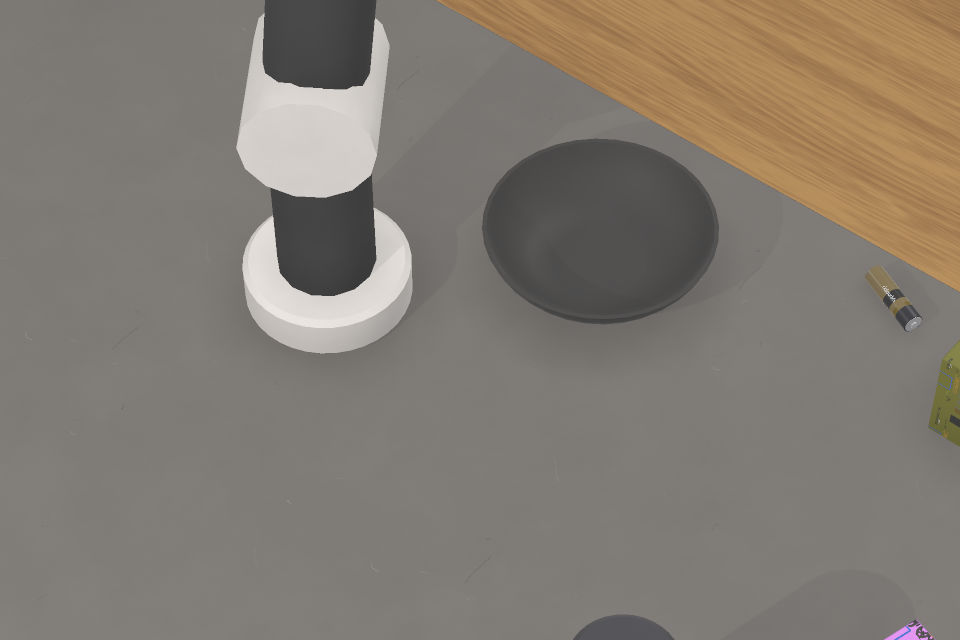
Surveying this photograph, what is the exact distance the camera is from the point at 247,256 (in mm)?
1835

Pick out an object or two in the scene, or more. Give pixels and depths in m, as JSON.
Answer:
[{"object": "battery", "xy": [893, 298], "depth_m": 1.836}]

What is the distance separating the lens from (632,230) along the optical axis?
1.887 meters

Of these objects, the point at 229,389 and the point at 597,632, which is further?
the point at 229,389

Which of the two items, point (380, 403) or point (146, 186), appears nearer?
point (380, 403)

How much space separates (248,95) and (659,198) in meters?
0.341

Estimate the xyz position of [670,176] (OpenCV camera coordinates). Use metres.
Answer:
(0.131, -0.098, 1.881)

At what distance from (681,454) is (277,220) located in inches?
11.90

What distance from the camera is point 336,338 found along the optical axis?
1810 millimetres

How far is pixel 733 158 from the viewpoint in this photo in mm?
2902

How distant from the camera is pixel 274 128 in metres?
1.666

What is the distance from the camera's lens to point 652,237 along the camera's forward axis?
1882mm

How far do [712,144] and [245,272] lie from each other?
116.9cm

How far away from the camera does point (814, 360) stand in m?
1.821

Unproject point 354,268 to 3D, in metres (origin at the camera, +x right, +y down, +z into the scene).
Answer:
(-0.082, -0.034, 1.800)

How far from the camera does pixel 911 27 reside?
3.021 metres

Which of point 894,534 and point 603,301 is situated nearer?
point 894,534

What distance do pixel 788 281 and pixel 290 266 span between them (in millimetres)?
340
